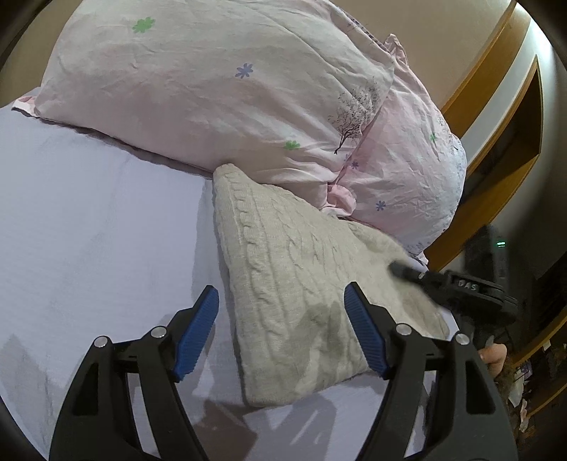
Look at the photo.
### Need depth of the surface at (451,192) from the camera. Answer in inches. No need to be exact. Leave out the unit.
17

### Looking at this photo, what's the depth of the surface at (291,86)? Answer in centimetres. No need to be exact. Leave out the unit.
22

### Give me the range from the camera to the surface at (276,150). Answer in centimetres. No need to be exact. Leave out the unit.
26

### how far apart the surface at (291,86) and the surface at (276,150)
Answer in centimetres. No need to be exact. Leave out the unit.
8

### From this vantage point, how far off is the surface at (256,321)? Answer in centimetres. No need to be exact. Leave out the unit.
12

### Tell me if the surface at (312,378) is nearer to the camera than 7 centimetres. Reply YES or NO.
NO.

